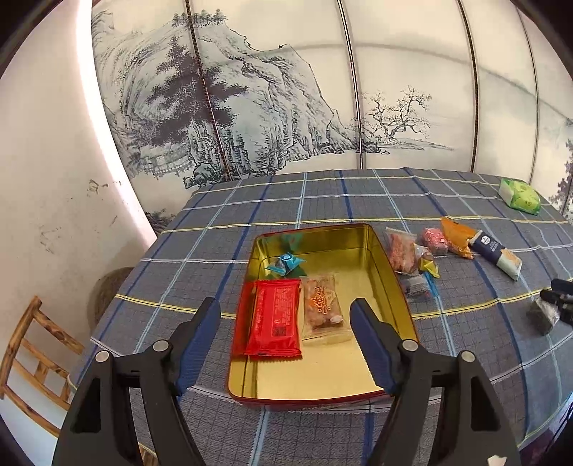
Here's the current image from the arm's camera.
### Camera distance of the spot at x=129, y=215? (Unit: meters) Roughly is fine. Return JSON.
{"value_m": 0.88}

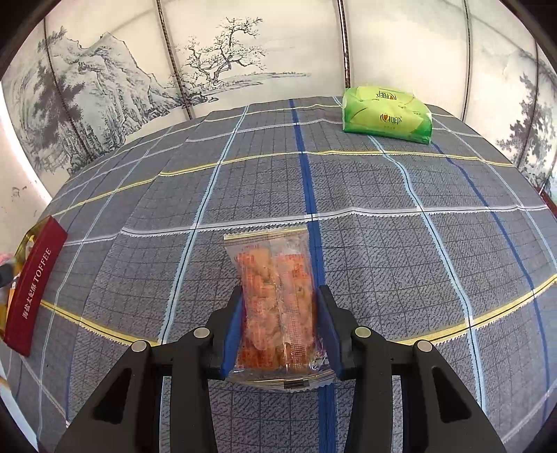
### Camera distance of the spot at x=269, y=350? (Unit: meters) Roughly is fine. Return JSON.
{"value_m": 0.09}

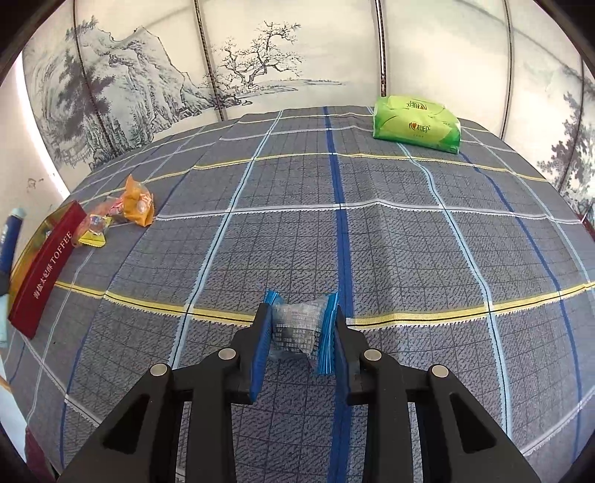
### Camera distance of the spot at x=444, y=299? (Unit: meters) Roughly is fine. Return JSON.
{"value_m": 0.12}

